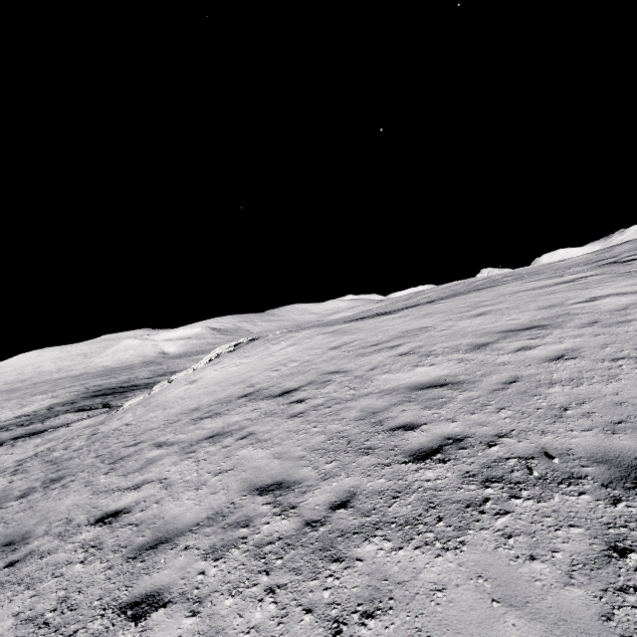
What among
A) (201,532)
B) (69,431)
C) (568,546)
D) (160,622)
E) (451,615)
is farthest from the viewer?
(69,431)

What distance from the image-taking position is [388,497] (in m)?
3.79

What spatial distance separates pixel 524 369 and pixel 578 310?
5.01 m

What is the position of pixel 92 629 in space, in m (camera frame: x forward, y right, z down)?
(3.27, -2.33, 3.20)

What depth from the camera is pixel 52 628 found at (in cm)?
348

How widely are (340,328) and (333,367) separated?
5.92 metres

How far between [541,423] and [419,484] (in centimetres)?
200

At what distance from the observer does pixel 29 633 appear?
3.53 metres

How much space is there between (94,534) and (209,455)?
229 cm

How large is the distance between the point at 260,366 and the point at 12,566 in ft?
33.5

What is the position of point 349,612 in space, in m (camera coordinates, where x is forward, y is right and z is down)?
(2.54, 0.25, 2.34)

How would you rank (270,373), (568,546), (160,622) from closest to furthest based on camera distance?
(568,546)
(160,622)
(270,373)

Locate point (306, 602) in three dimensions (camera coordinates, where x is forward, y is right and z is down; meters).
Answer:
(2.75, -0.11, 2.46)

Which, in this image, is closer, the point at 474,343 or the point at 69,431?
the point at 474,343

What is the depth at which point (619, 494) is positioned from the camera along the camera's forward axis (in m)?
2.87

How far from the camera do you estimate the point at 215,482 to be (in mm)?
5711

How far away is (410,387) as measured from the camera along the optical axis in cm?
743

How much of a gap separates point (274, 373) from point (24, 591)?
9.04m

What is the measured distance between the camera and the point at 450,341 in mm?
9820

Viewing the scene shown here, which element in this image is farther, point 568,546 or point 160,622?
point 160,622

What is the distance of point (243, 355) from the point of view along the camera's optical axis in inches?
737

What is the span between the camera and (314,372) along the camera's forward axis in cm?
1127

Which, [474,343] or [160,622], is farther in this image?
[474,343]
